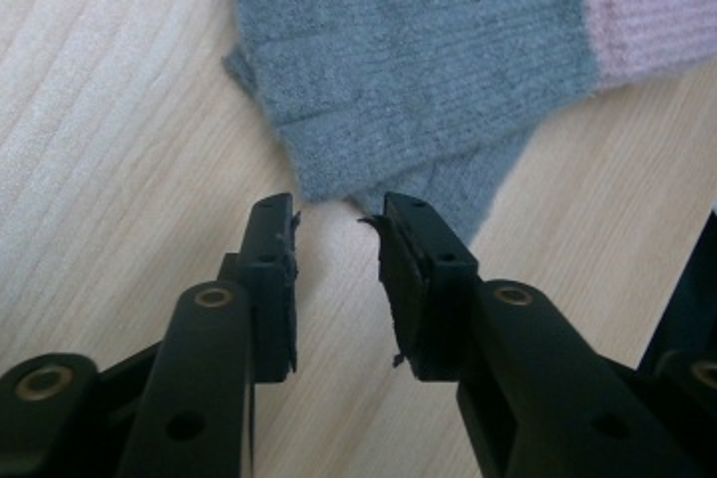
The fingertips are 0.9 in off the table.
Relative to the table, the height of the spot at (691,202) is 0.0 in.
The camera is 5.1 in above the table.
